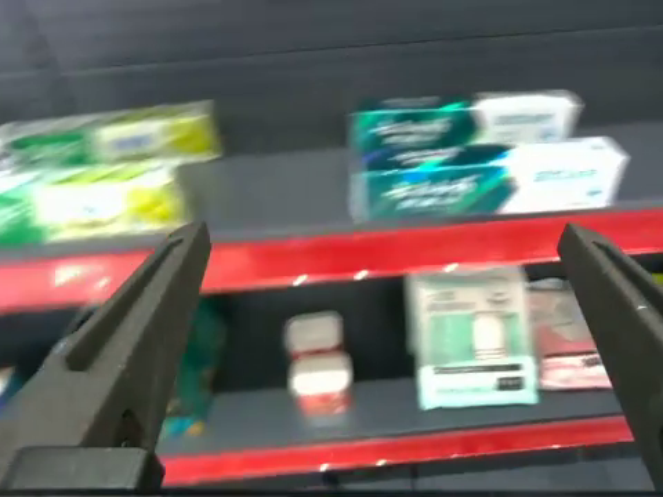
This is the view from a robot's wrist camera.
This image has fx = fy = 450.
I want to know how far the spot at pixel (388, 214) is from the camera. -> 14.8 inches.
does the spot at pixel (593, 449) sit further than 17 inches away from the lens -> Yes.
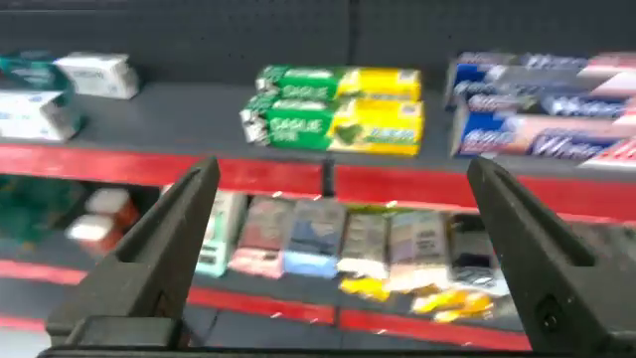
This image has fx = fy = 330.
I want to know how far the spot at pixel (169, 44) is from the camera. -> 24.0 inches.
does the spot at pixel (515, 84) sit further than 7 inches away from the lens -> Yes.
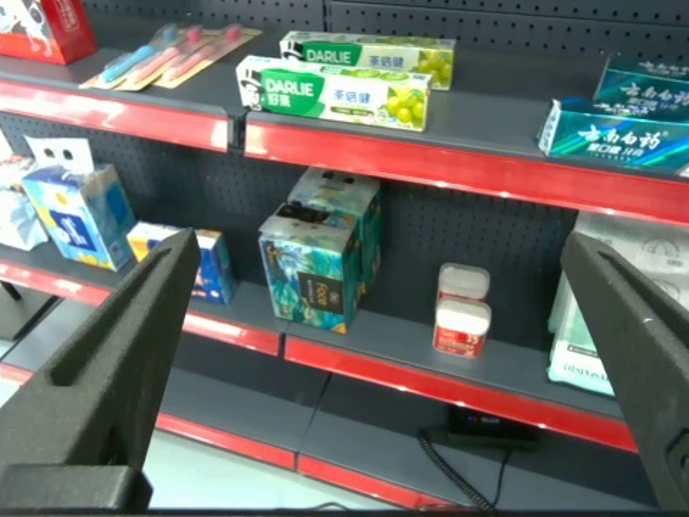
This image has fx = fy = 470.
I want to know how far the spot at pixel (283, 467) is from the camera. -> 39.4 inches.
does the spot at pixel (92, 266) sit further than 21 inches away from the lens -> Yes.
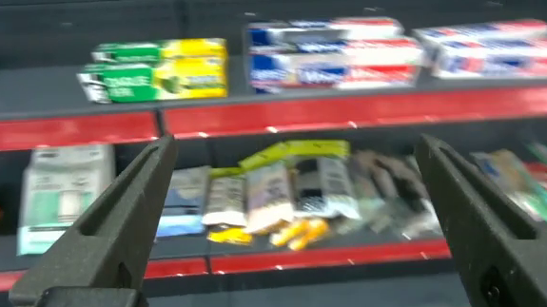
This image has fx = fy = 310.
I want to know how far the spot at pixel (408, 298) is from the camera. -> 39.7 inches.
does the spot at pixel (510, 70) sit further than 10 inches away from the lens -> Yes.
